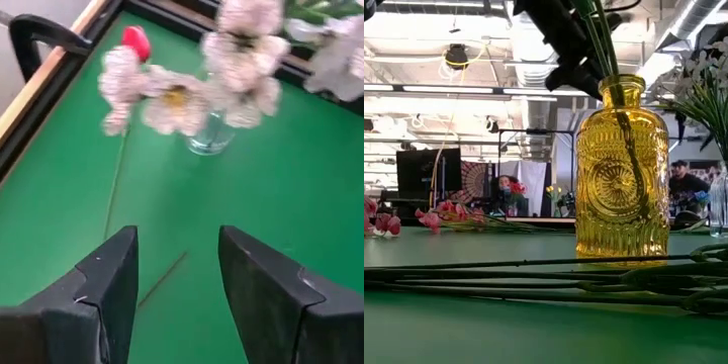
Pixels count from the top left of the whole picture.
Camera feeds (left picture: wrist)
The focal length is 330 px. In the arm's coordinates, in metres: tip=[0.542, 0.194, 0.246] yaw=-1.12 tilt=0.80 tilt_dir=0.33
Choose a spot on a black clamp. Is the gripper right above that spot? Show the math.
Black clamp: pixel (40, 30)
Spot straight below the gripper: (131, 305)
Gap right in the image ≈ -0.119 m
Gap up in the image ≈ 0.299 m
Image right, in the arm's axes = (cos(yaw), sin(yaw)) = (cos(-1.12), sin(-1.12)) = (0.436, -0.900)
Image up, in the arm's axes = (-sin(yaw), cos(yaw)) = (0.900, 0.436)
Move = gap right * image right + gap up * image up = -0.119 * (0.436, -0.900) + 0.299 * (0.900, 0.436) = (0.217, 0.237) m
Goal = tip + move = (0.542, 0.194) + (0.217, 0.237) = (0.759, 0.431) m
Length of the move = sqrt(0.217^2 + 0.237^2) = 0.321 m
Lined up (within 0.02 m)? 0.321 >= 0.02, so no
